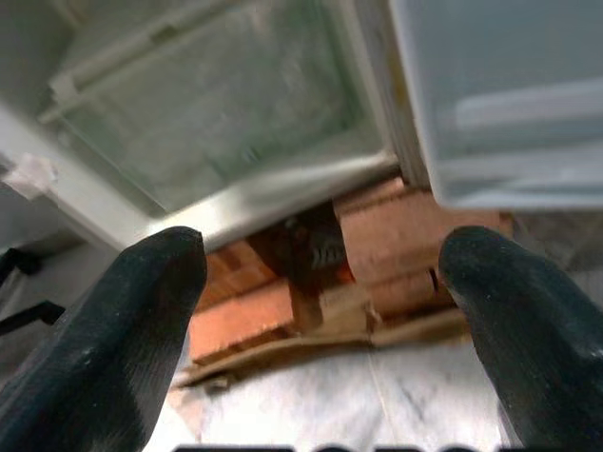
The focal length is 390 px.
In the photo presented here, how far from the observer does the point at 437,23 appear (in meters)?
0.27

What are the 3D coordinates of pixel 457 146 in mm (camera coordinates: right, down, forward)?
(139, -71, 342)

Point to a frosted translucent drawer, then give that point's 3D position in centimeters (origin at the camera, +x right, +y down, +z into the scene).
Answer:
(215, 110), at (-12.2, -16.2, 54.3)

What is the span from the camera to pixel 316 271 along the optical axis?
2.569ft

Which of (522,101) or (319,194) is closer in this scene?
(522,101)

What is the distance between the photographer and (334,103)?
570 millimetres

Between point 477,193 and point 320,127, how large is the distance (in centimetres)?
29.2

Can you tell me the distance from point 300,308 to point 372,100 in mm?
408

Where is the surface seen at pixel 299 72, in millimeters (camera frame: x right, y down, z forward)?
(-4, -208, 524)

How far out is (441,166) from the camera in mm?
361

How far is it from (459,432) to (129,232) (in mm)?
567

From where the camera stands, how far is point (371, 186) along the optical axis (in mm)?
583

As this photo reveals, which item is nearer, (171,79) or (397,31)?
(397,31)

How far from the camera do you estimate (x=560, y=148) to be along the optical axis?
0.32m

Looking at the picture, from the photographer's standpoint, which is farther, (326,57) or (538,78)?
(326,57)

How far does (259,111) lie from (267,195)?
12.5cm

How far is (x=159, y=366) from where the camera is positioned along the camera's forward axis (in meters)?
0.07

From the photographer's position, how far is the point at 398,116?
43.2 centimetres
